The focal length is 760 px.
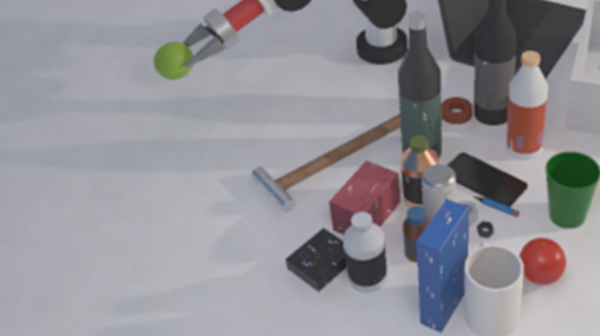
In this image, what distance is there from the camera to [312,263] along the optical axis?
1.24 m

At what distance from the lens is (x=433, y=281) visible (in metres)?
1.07

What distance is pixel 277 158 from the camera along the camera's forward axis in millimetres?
1469

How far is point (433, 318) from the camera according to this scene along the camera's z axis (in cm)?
112.7

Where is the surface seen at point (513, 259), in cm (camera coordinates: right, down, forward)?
(30.7, 13.3, 108.9)

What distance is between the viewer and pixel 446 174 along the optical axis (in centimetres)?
118.7

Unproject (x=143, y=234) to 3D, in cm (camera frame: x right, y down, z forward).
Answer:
(-26.2, 11.1, 137.4)

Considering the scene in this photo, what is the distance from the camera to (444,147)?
142.9 centimetres

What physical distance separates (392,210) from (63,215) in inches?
22.94

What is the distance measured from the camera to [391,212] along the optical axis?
1.32m

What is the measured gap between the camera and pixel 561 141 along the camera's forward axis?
1.40 metres

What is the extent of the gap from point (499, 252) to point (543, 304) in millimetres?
126

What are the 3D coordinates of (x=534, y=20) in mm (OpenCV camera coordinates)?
(533, -337, 1678)

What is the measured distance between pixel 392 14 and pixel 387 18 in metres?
0.01

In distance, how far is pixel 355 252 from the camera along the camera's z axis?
3.785 ft
